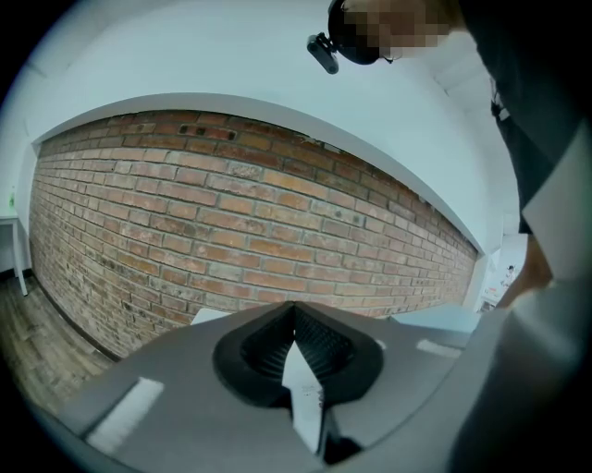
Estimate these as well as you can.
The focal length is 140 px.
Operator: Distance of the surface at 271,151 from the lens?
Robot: 42.0 centimeters
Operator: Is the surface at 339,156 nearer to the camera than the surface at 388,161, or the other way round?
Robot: The surface at 388,161
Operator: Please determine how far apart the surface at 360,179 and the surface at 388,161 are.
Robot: 12.8 centimeters
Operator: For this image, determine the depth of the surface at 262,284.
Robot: 45.5 centimeters
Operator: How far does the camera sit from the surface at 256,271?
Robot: 44.7 centimeters
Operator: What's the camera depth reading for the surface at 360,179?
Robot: 50.5 centimeters
